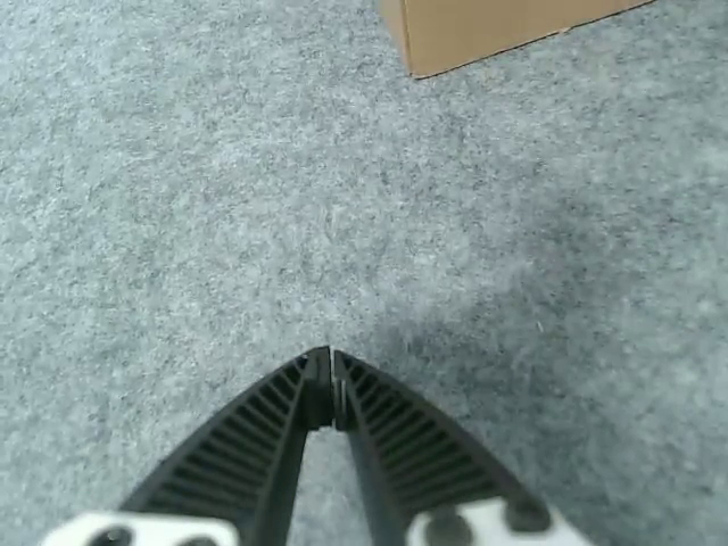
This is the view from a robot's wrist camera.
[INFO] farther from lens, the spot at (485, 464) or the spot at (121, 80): the spot at (121, 80)
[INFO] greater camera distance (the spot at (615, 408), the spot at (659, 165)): the spot at (659, 165)
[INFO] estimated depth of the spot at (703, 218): 18 centimeters
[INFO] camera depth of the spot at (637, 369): 16 centimeters
